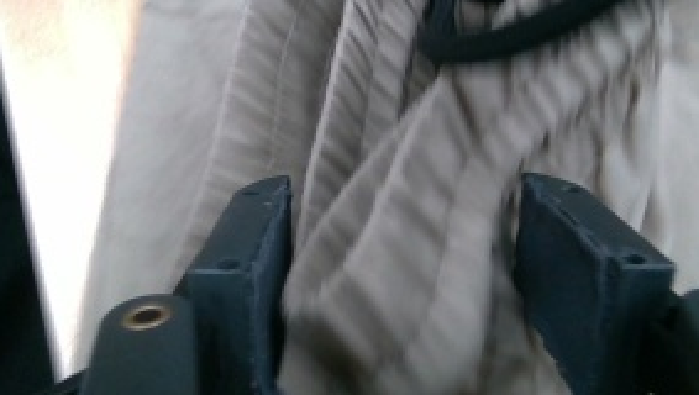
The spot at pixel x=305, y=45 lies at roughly 17.5 cm from the camera.
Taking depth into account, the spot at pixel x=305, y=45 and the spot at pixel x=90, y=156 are 7.5 cm apart.
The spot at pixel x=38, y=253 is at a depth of 15.0 cm.
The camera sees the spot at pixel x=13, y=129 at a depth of 16.5 cm.
